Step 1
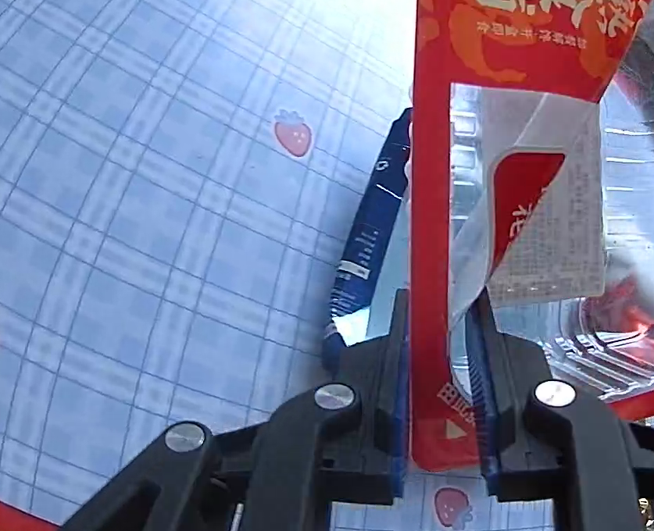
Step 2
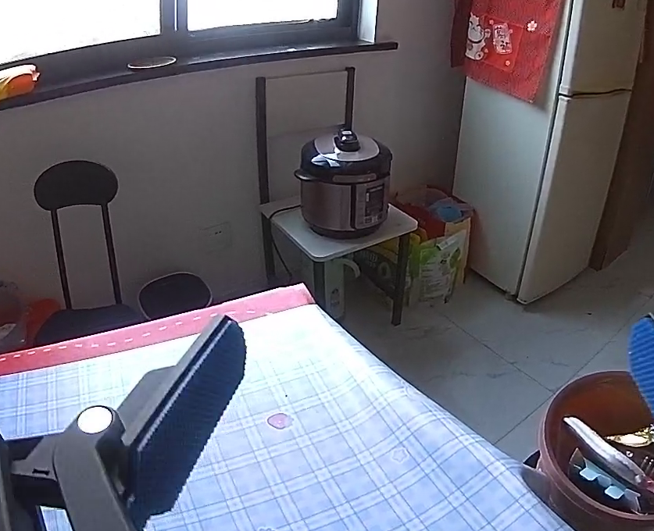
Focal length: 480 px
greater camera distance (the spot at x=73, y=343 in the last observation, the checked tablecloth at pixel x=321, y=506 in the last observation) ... the spot at x=73, y=343 in the last observation
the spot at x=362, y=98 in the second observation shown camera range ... 1663mm
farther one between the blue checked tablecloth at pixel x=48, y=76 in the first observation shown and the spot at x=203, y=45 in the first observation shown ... the spot at x=203, y=45 in the first observation shown
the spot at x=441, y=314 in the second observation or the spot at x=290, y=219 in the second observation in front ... the spot at x=290, y=219 in the second observation
